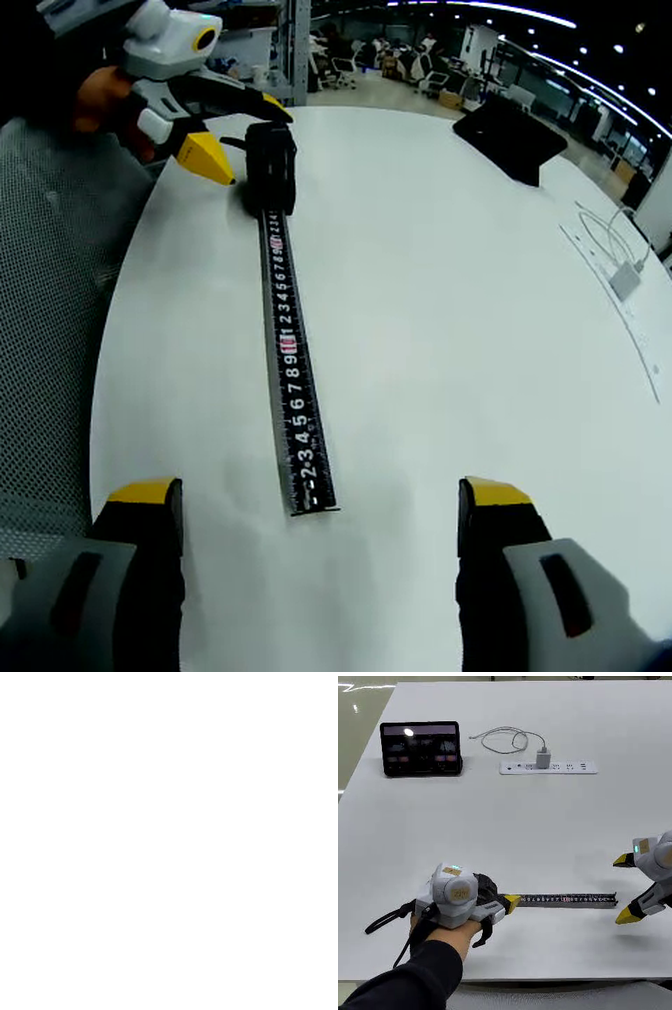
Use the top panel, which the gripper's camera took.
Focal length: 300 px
- What's the straight distance from the flat numbered blade at pixel x=297, y=379 over to the spot at x=255, y=356?
- roughly 1.5 inches
- Figure out whether the spot at x=342, y=101 or the flat numbered blade at pixel x=297, y=379 is nearer the camera.
- the flat numbered blade at pixel x=297, y=379
- Roughly how far is the spot at x=278, y=512 from the spot at x=526, y=482 in the actual scene?
- roughly 6.5 inches
- what depth is the spot at x=215, y=407 at
- roughly 6.7 inches
- What's the z-distance of the spot at x=526, y=482 from the camera?
- roughly 6.2 inches
